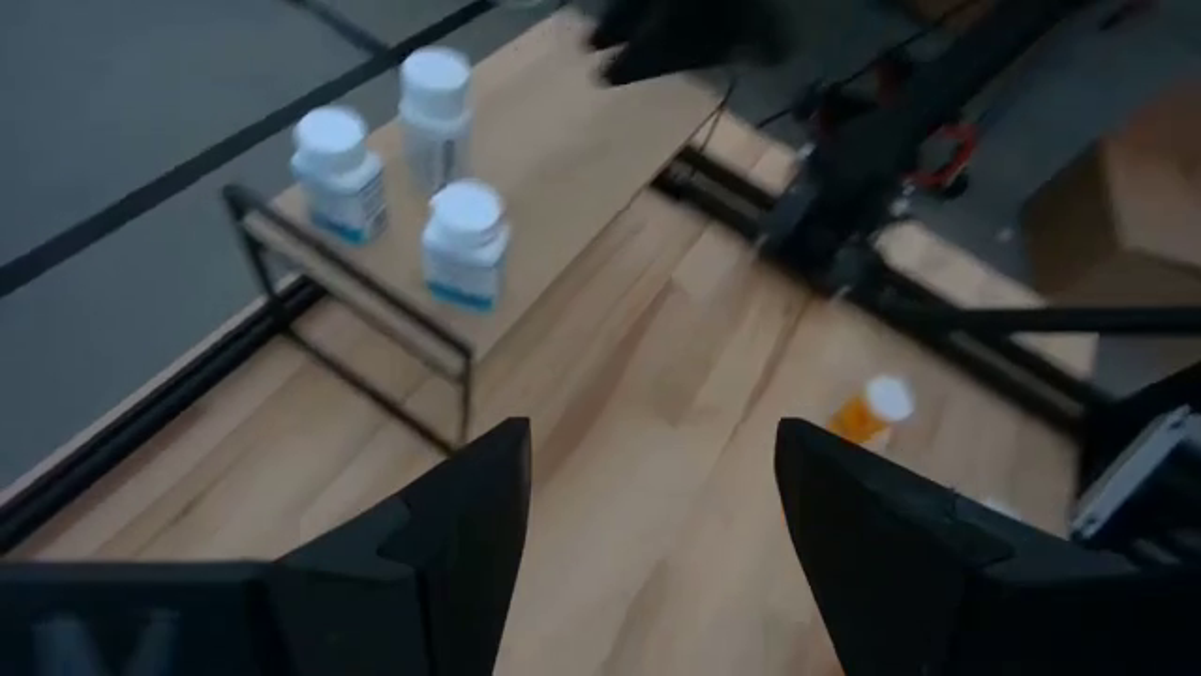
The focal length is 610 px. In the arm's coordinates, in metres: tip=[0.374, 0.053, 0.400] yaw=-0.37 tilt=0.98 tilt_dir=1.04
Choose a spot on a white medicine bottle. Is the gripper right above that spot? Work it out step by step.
White medicine bottle: at (436, 68)
Going straight down, the gripper lands: below the picture
Offset right in the picture ≈ -0.092 m
Offset up in the picture ≈ 0.330 m
Picture right, in the arm's axes = (cos(yaw), sin(yaw)) = (cos(-0.37), sin(-0.37)) = (0.932, -0.362)
Picture up, in the arm's axes = (-sin(yaw), cos(yaw)) = (0.362, 0.932)
Move = offset right · picture right + offset up · picture up = -0.092 · (0.932, -0.362) + 0.330 · (0.362, 0.932) = (0.034, 0.341) m
Goal = tip + move = (0.374, 0.053) + (0.034, 0.341) = (0.408, 0.394) m
Length of the move = √(0.034² + 0.341²) = 0.343 m
Lined up (within 0.02 m)? 0.343 ≥ 0.02, so no
